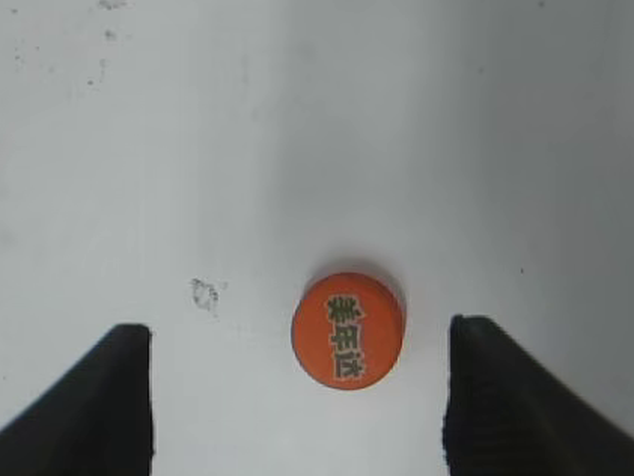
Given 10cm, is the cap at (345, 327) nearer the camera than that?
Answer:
No.
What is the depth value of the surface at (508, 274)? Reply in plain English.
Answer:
It's about 18.9cm away.
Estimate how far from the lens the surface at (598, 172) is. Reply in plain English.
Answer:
18.2cm, roughly.
